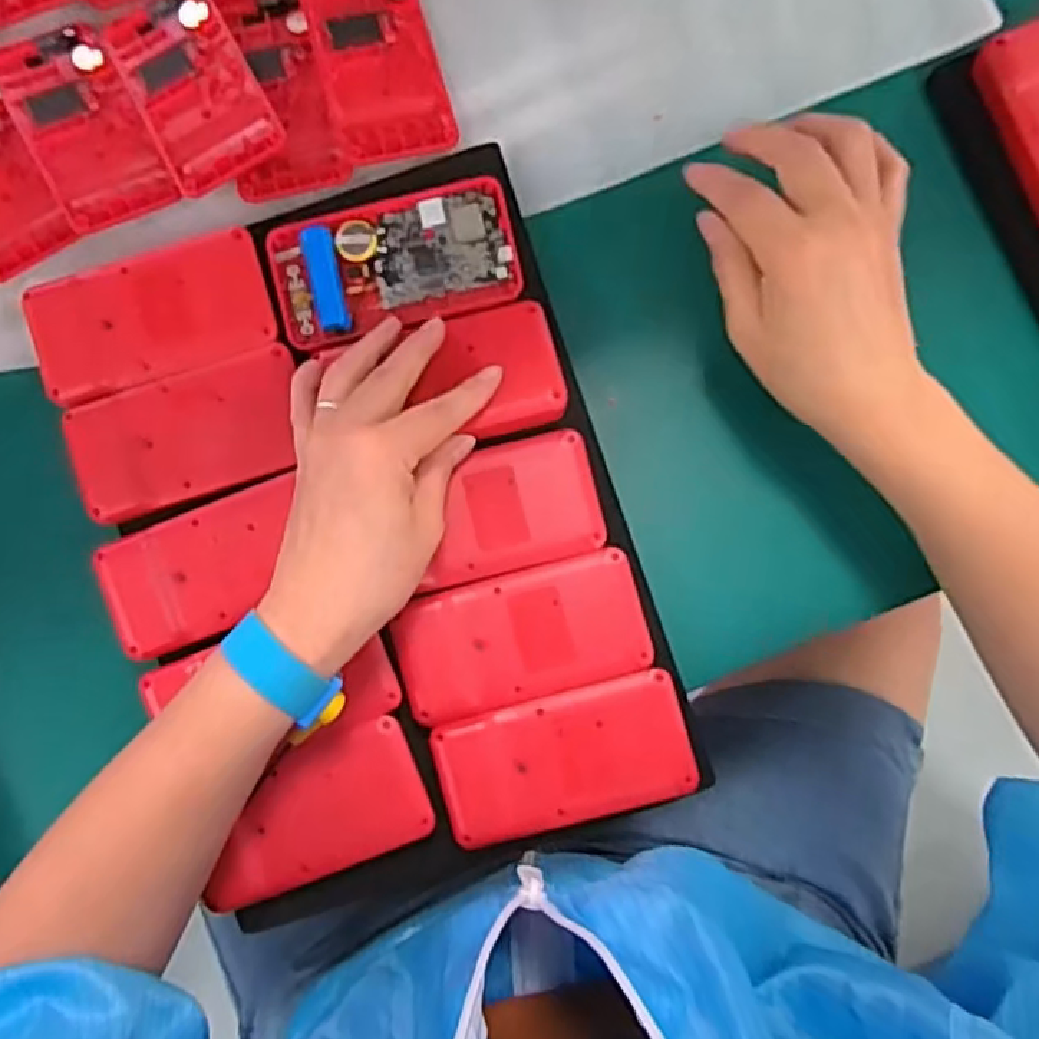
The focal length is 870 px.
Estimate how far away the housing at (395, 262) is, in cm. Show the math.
Edge pixels: (275, 294), (515, 232)
Actual size ~ 12.6 cm
Size in pixels = sqrt((515 - 275)**2 + (294 - 232)**2) = 248 px
Distance from the camera = focal length * actual size / size in pixels = 870 * 12.6 / 248 = 44.2 cm
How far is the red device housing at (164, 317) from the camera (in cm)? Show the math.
Edge pixels: (35, 353), (264, 281)
Actual size ~ 12.2 cm
Size in pixels = sqrt((264 - 35)**2 + (353 - 281)**2) = 240 px
Distance from the camera = focal length * actual size / size in pixels = 870 * 12.2 / 240 = 44.2 cm
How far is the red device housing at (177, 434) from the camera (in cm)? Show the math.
Edge pixels: (74, 473), (289, 400)
Actual size ~ 11.4 cm
Size in pixels = sqrt((289 - 74)**2 + (473 - 400)**2) = 227 px
Distance from the camera = focal length * actual size / size in pixels = 870 * 11.4 / 227 = 43.7 cm
